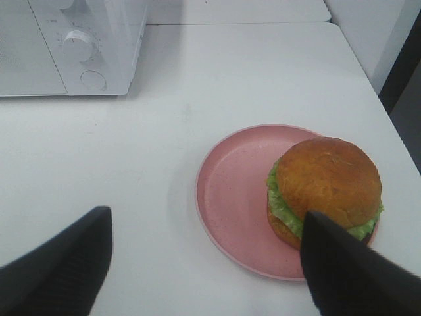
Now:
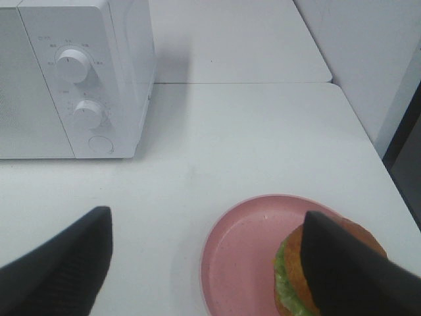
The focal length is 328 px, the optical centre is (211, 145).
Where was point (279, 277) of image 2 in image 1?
[272, 192]
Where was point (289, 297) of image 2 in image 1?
[281, 209]
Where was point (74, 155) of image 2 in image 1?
[67, 93]
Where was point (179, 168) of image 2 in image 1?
[173, 105]
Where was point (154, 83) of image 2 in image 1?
[147, 24]
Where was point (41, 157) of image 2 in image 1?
[34, 95]
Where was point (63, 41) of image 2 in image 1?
out of view
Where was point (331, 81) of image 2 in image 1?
[329, 20]
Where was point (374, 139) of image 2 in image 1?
[371, 75]
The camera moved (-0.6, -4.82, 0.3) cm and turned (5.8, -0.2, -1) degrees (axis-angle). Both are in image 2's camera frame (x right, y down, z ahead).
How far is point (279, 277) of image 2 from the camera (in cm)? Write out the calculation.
In image 1: (272, 192)
Lens distortion: small
Corrected for the turn = (272, 192) rotated by (-5.8, 0.2, 1) degrees = (273, 228)
Disparity in y = 228 - 277 = -49 px
Pixels from centre = 228 - 145 = 83 px
Depth = (focal length * move down - pixels from centre * move ahead) / disparity = (328 * (-4.82) - 83 * 0.3) / (-49) = (-1580.96 - 24.9) / (-49) = -1605.86 / (-49) = 32.8 cm
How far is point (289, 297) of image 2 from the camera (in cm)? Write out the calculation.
In image 1: (281, 209)
Lens distortion: small
Corrected for the turn = (281, 209) rotated by (-5.8, 0.2, 1) degrees = (283, 246)
Disparity in y = 246 - 297 = -51 px
Pixels from centre = 246 - 145 = 101 px
Depth = (focal length * move down - pixels from centre * move ahead) / disparity = (328 * (-4.82) - 101 * 0.3) / (-51) = (-1580.96 - 30.3) / (-51) = -1611.26 / (-51) = 31.6 cm
